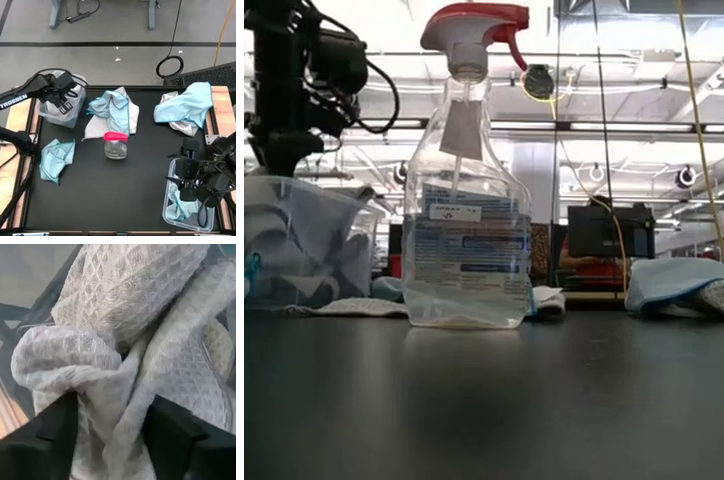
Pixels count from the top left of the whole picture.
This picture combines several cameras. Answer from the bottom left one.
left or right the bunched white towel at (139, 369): right
